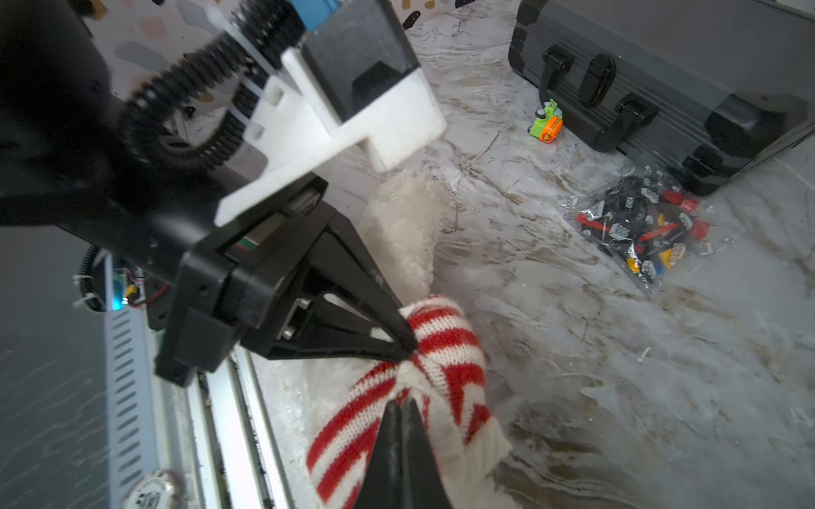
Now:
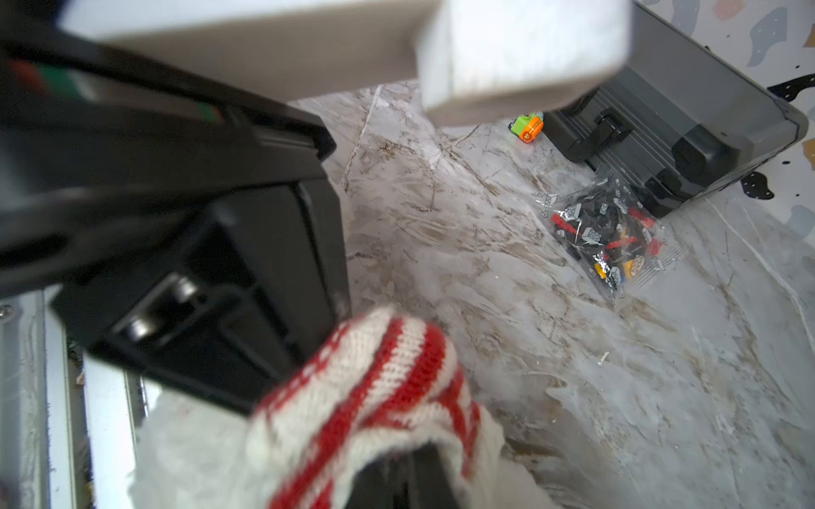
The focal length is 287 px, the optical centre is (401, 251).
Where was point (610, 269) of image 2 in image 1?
[642, 263]
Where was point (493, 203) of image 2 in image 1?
[515, 212]
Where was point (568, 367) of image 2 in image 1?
[604, 367]
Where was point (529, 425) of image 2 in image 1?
[565, 424]
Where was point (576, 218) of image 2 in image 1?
[601, 216]
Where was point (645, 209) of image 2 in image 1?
[685, 190]
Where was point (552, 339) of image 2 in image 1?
[586, 340]
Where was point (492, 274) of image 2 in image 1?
[519, 283]
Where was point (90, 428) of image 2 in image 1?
[219, 436]
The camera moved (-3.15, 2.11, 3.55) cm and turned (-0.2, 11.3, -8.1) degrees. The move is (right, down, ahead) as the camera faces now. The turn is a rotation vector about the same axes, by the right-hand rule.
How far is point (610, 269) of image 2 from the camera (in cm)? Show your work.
In image 1: (642, 263)
Lens distortion: small
With the camera's turn undone = (642, 263) rotated by (0.2, -11.3, 8.1) degrees = (555, 286)
Shift in x = 555 − 610 = -55 px
Pixels from centre = 555 − 401 = 154 px
Depth = (focal length × move right − pixels from centre × move ahead) ÷ shift = (287 × (-3.15) − 154 × 3.55) ÷ (-55) = (-904.05 − 546.7) ÷ (-55) = -1450.75 ÷ (-55) = 26.4 cm
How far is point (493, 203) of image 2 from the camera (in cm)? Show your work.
In image 1: (515, 212)
Lens distortion: small
With the camera's turn undone = (515, 212) rotated by (0.2, -11.3, 8.1) degrees = (458, 225)
Shift in x = 458 − 493 = -35 px
Pixels from centre = 458 − 401 = 57 px
Depth = (focal length × move right − pixels from centre × move ahead) ÷ shift = (287 × (-3.15) − 57 × 3.55) ÷ (-35) = (-904.05 − 202.35) ÷ (-35) = -1106.4 ÷ (-35) = 31.6 cm
